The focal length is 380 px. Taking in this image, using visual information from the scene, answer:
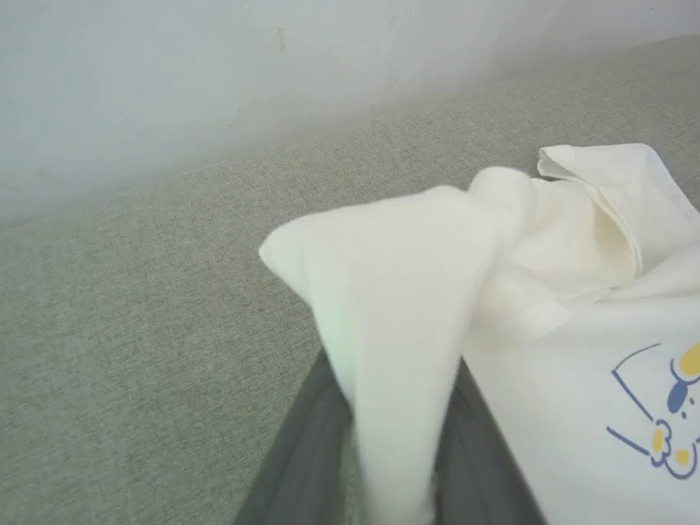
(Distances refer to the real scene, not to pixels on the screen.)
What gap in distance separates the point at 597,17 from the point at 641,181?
1.028ft

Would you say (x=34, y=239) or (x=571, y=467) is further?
(x=34, y=239)

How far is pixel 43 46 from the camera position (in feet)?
0.82

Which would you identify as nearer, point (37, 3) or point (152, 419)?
point (152, 419)

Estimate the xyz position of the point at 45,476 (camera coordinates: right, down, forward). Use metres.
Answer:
(-0.116, 0.082, 0.156)

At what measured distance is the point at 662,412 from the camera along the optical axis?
0.14 m

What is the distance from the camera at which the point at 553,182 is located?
210mm

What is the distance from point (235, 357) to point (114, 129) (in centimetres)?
24.2

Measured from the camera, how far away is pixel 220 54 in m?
0.29

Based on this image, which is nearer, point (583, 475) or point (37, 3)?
point (583, 475)

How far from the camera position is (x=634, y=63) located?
330mm

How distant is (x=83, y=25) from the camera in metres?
0.25

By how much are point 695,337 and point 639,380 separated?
0.04 metres

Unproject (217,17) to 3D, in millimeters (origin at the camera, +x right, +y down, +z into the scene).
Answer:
(-93, -173, 270)

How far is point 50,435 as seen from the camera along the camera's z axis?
0.16 metres

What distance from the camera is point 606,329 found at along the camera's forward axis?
157 mm
